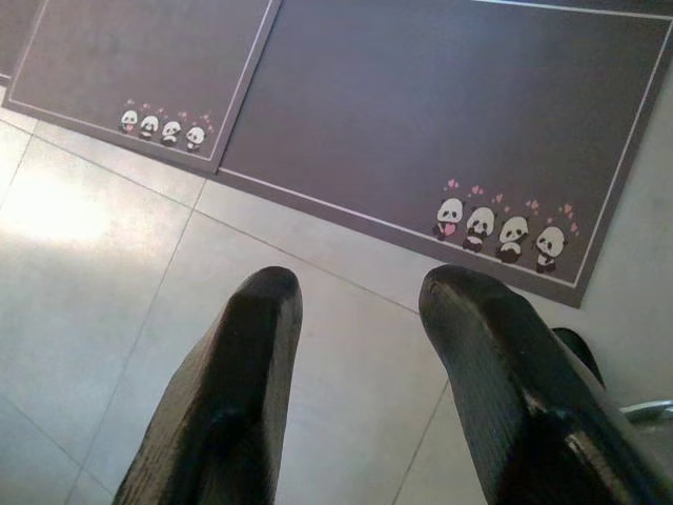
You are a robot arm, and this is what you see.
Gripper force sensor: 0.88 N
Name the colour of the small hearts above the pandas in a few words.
Pink
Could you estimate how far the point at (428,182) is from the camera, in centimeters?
66.9
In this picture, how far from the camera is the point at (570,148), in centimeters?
61.0
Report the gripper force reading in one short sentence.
The gripper force reading is 0.88 N.
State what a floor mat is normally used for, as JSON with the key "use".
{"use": "covering and protecting the floor, and wiping feet"}
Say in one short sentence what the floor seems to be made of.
The floor seems to be made of smooth tiles.
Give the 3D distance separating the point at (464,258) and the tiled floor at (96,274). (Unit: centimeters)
74.1
